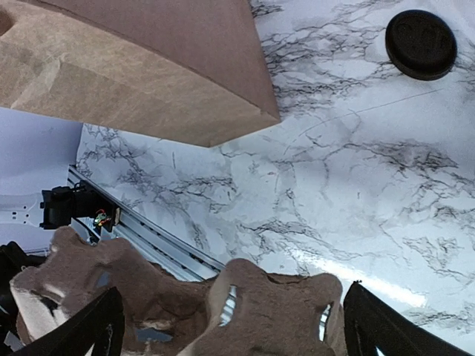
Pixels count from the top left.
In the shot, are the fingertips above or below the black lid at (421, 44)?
below
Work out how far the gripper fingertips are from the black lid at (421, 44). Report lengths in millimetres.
295 millimetres
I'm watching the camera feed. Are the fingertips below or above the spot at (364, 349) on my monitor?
above
